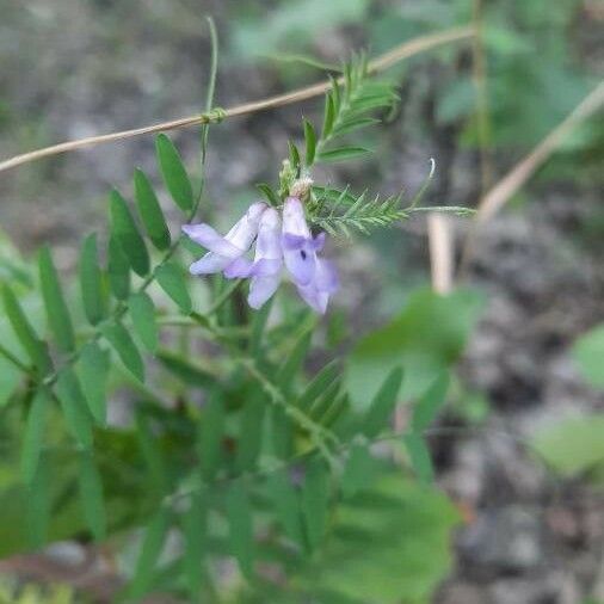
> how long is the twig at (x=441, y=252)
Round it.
2 cm.
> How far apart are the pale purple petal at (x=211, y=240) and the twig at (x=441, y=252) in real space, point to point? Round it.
23 cm.
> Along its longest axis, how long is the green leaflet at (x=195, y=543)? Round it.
2 cm.
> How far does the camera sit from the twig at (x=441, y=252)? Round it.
51 cm.
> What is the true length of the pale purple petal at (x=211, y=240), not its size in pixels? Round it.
1 cm.
